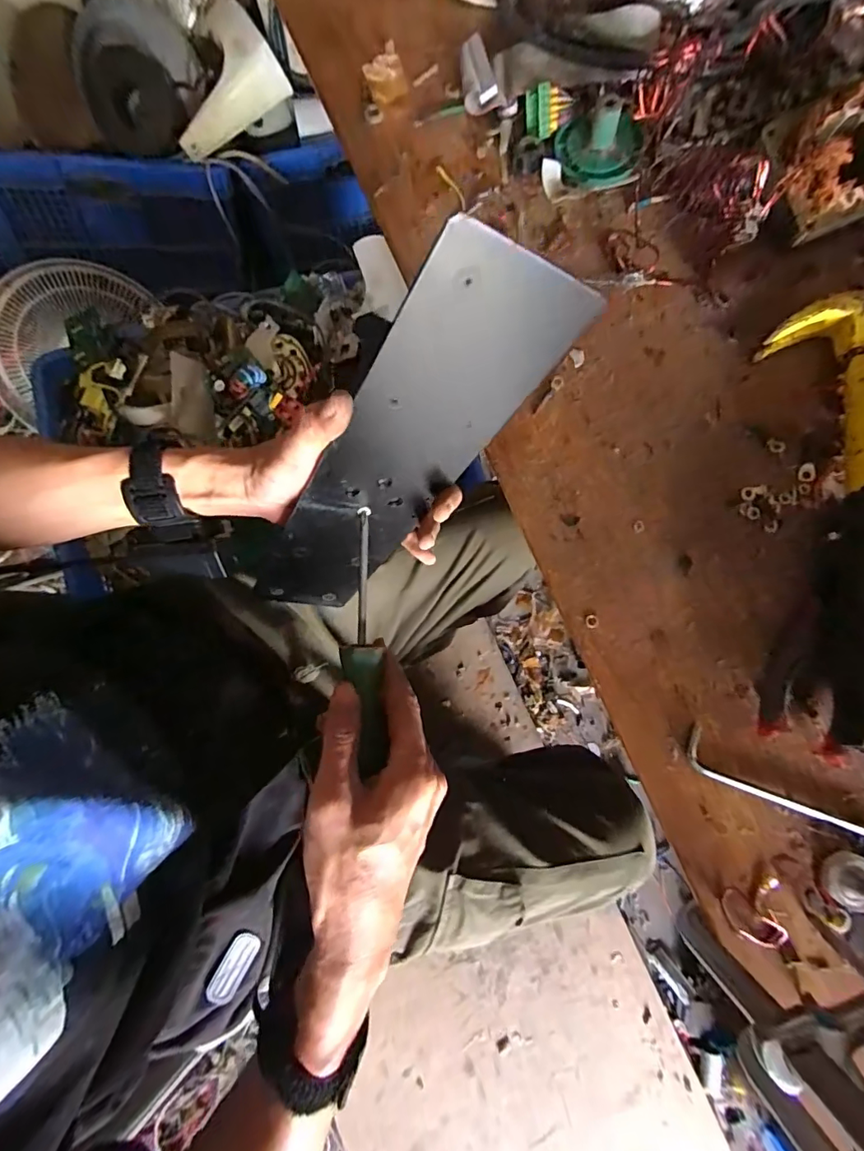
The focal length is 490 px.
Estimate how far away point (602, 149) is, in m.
0.350
